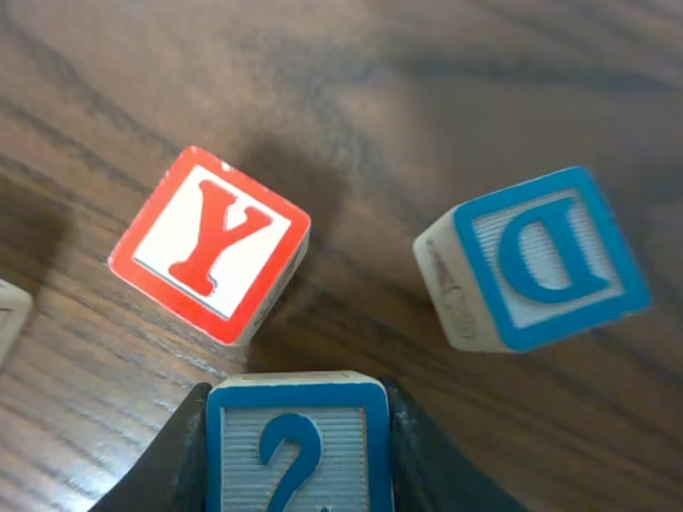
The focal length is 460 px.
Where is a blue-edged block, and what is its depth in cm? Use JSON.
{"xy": [320, 410], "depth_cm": 7.6}
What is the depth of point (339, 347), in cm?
11.4
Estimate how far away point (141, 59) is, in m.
0.129
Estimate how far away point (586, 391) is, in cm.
11.2
